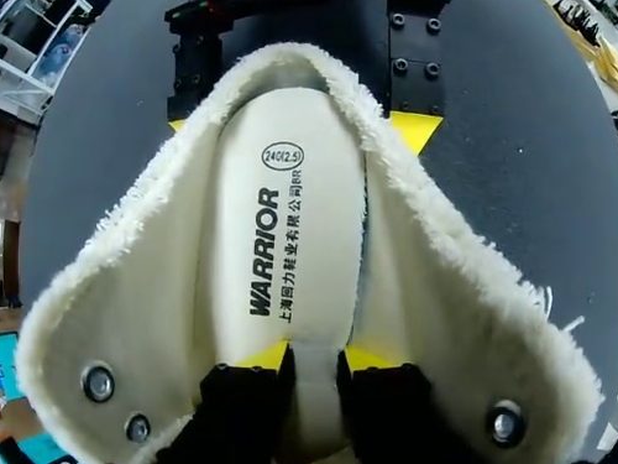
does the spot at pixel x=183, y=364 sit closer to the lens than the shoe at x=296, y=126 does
Yes
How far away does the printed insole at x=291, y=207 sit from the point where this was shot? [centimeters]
9.7
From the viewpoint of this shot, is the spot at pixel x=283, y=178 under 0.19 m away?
Yes
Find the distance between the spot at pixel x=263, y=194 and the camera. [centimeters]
9.8
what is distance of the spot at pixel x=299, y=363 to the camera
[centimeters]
9.5
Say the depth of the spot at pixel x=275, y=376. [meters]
0.073
